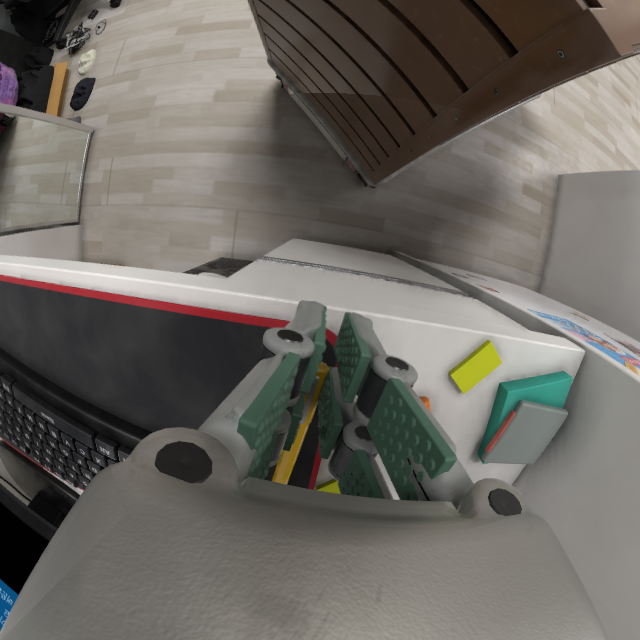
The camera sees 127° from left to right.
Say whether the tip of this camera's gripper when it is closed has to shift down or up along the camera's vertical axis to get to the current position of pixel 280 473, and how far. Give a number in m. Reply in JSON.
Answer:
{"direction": "down", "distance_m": 0.072}

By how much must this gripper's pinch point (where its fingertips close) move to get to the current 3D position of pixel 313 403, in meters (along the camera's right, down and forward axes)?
(-0.004, 0.020, 0.016)

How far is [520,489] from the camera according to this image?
8.46 inches

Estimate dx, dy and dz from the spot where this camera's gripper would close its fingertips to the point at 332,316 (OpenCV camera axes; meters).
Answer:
(0.007, -0.025, 0.040)

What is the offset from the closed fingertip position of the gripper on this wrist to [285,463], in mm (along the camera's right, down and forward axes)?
(-21, 63, 30)

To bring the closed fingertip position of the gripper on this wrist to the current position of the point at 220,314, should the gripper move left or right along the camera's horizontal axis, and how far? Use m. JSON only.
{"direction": "left", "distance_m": 0.059}

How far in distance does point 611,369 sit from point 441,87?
294 millimetres

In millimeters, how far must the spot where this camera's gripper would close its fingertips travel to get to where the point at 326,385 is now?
10

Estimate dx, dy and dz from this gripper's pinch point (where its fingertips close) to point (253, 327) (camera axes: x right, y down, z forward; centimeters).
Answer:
(-3.9, -1.8, 3.8)

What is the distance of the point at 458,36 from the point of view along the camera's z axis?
12.5 cm

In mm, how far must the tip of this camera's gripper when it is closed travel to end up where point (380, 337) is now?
58

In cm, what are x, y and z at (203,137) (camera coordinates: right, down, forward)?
(-38.8, -60.8, 77.6)

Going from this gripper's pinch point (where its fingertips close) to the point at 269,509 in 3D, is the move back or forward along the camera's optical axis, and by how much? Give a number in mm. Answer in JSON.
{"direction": "back", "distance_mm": 97}

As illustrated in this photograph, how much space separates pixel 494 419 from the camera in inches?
7.32

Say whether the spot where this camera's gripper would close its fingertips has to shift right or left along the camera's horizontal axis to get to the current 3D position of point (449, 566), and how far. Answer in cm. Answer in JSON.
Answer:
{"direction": "right", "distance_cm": 1.6}

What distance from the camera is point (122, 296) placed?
0.521 ft

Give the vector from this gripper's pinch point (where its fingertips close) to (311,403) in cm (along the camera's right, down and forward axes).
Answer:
(-0.5, 2.0, 1.6)

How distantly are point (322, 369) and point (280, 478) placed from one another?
84 mm

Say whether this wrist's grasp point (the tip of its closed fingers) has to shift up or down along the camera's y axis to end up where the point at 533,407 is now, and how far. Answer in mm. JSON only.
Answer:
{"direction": "down", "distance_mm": 42}
